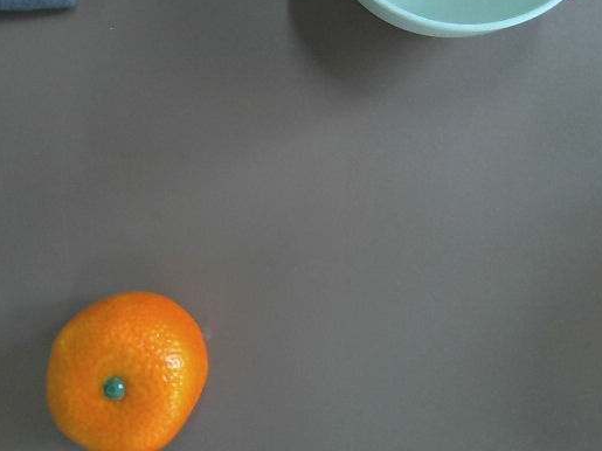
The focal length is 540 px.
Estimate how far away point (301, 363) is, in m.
0.282
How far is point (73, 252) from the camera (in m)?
0.286
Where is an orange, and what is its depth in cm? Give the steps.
Pixel: (129, 358)
Edges: (47, 371), (207, 371)
Span in pixels = 207 - 47 = 160 px
Real span ~ 7.0 cm
Depth = focal length * real span / span in pixels = 540 * 7.0 / 160 = 23.6 cm
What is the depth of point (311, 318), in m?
0.283
